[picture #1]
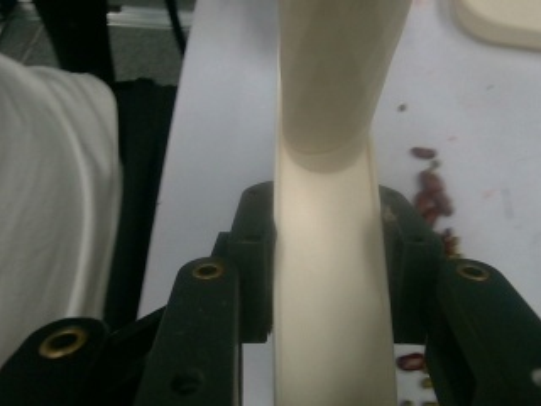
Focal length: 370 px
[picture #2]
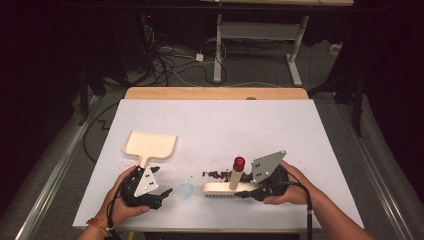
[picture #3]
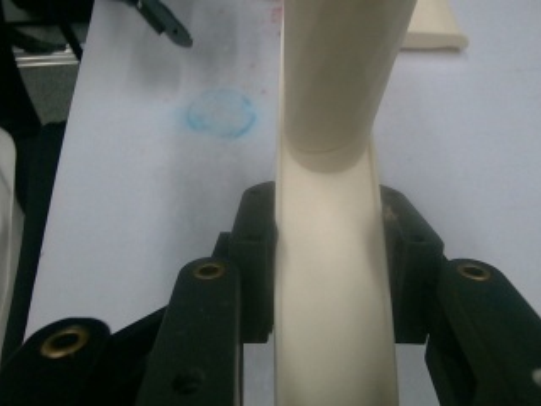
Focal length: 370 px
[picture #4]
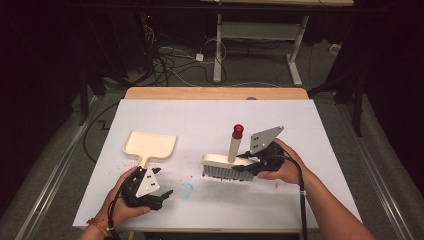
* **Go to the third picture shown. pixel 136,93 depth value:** 27.0 centimetres
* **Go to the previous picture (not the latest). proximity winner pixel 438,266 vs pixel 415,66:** pixel 438,266
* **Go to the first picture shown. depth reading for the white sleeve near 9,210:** 18.7 centimetres
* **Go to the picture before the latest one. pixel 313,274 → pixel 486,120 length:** 24.0 centimetres
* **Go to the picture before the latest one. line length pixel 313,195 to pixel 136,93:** 22.0 centimetres
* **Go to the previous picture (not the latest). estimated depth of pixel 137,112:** 26.2 centimetres
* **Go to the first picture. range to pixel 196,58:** 26.2 centimetres
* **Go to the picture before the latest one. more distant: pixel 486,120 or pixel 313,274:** pixel 486,120
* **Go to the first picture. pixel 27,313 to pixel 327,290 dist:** 16.8 centimetres
